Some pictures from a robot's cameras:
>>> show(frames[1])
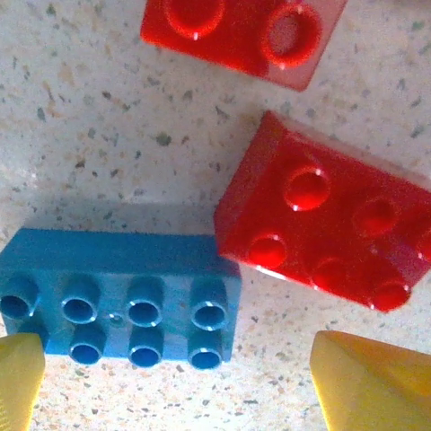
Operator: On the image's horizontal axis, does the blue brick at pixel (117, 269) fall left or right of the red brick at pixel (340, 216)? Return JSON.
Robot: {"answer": "left"}
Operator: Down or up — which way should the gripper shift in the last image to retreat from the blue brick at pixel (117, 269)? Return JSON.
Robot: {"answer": "down"}
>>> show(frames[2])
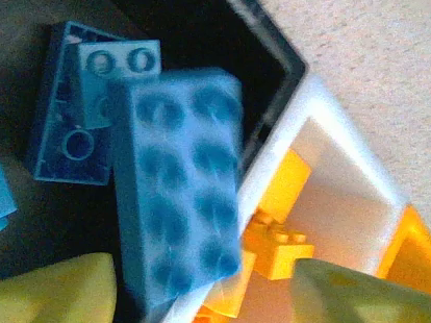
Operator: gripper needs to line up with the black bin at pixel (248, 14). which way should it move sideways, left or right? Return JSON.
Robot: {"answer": "right"}
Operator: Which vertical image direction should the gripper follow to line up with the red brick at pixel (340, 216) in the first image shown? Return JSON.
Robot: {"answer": "up"}
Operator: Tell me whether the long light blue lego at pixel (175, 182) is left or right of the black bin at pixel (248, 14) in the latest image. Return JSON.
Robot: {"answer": "left"}
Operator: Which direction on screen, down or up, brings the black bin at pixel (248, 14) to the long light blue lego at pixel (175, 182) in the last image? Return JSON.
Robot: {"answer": "down"}
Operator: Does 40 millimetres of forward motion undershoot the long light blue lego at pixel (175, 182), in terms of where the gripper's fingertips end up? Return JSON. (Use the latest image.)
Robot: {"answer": false}
